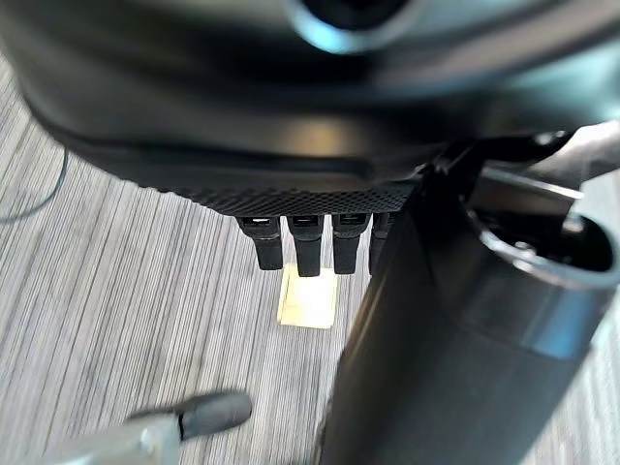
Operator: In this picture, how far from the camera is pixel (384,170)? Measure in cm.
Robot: Approximately 6.6cm.
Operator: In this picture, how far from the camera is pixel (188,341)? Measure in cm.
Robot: Approximately 53.4cm.
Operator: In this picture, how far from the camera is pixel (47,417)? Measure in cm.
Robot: Approximately 46.5cm.
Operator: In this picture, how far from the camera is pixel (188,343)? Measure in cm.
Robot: Approximately 53.4cm.
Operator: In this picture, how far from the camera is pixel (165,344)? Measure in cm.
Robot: Approximately 52.4cm.
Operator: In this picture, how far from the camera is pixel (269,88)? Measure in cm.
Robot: Approximately 4.8cm.
